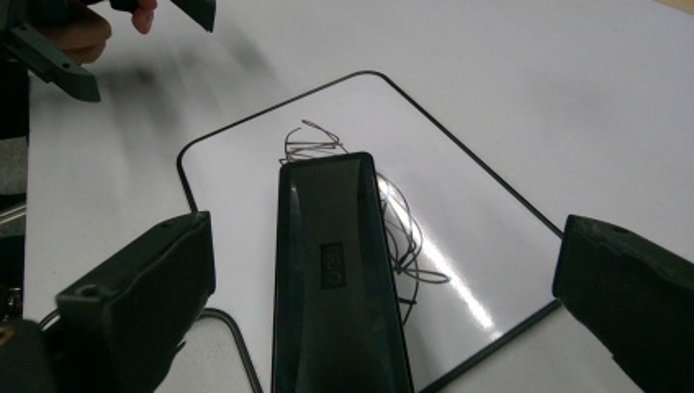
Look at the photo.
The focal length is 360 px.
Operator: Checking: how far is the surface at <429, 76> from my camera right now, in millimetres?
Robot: 273 millimetres
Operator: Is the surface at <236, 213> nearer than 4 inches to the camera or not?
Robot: no
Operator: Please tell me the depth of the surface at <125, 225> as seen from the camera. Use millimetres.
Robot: 215 millimetres
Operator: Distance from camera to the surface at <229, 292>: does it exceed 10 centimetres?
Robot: yes
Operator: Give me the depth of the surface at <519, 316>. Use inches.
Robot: 6.2 inches
